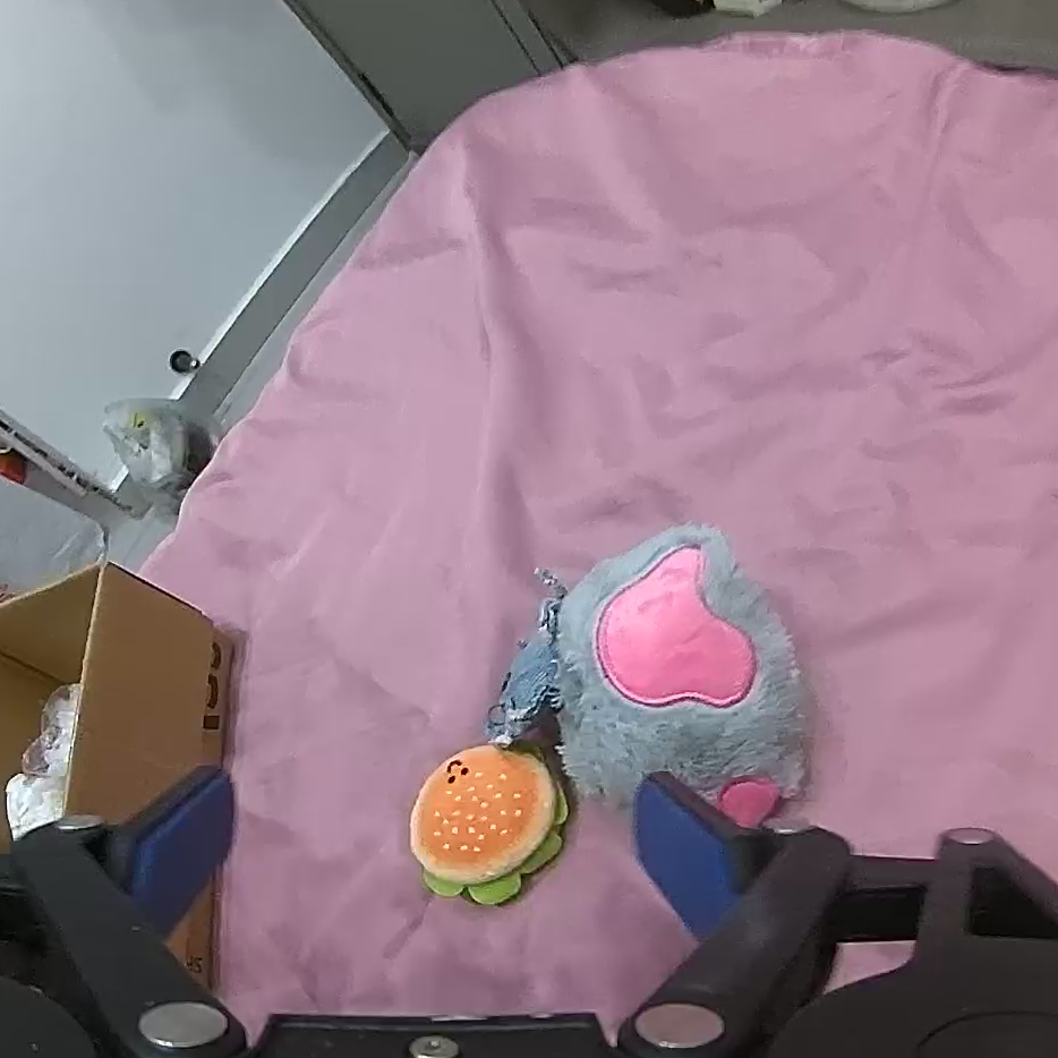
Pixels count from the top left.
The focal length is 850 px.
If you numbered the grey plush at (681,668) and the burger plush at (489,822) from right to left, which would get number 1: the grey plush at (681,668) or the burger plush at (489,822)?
the grey plush

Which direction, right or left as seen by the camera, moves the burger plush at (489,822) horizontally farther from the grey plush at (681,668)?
left

